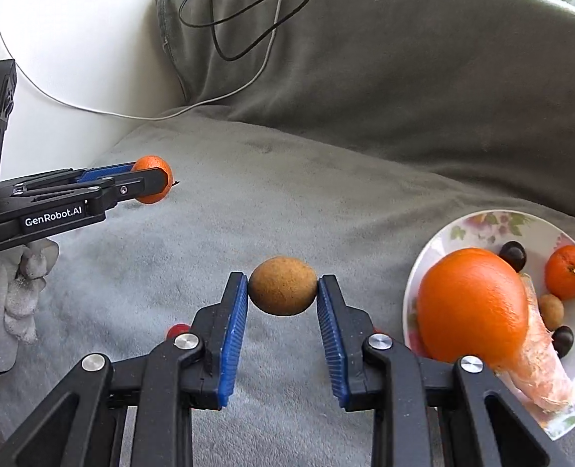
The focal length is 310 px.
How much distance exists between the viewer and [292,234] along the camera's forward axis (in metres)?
0.255

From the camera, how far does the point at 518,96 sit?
7.79 inches

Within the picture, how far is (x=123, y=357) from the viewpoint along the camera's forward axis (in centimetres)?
19.4

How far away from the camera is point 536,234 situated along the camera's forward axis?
0.188 meters

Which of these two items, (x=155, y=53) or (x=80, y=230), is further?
(x=155, y=53)

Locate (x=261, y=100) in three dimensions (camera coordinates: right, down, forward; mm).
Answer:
(-32, -169, 369)

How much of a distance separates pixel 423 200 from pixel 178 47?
0.380 metres

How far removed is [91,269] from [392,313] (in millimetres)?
262

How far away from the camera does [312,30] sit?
26.6 cm

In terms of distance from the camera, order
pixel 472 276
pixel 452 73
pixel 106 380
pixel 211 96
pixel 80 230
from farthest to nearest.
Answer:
pixel 211 96 → pixel 80 230 → pixel 452 73 → pixel 472 276 → pixel 106 380

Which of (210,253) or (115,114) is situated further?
(115,114)

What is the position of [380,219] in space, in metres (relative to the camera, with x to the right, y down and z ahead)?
(0.077, -0.011, 0.248)

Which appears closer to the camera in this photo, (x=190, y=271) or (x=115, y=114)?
(x=190, y=271)

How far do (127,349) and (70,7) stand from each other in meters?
0.394

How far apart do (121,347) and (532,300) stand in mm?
296

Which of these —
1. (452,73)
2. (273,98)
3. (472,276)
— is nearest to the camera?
(472,276)

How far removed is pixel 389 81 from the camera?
0.265m

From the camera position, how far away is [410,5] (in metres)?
0.198

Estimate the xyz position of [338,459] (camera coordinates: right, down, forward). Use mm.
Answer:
(30, 131, 141)

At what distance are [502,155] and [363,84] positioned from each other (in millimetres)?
161

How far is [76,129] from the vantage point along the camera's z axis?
0.327 meters

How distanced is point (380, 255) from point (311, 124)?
7.63 inches

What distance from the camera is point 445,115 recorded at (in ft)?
0.846
